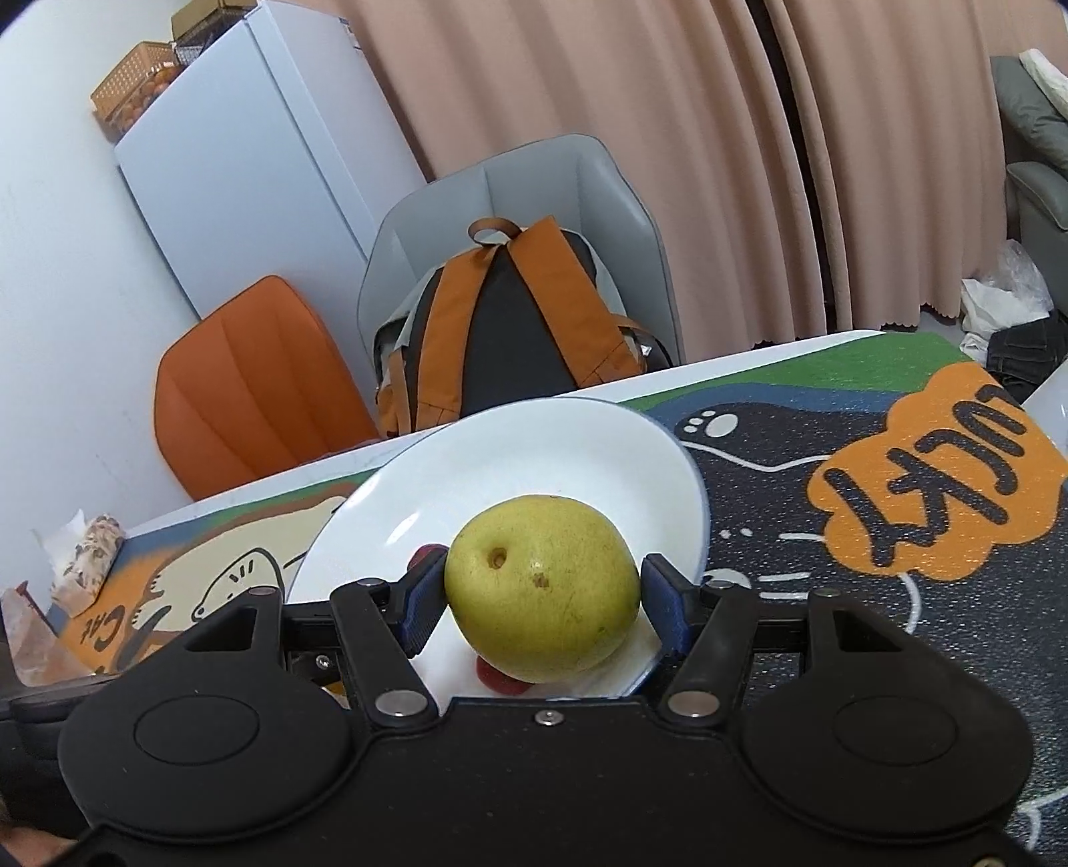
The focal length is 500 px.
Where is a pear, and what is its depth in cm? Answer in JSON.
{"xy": [543, 594], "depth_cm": 11.4}
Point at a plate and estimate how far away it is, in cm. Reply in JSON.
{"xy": [599, 453], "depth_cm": 24.6}
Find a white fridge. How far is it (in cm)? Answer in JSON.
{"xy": [272, 161], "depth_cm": 75.8}
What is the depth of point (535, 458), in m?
0.269
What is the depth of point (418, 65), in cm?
100.6
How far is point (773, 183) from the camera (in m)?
1.120
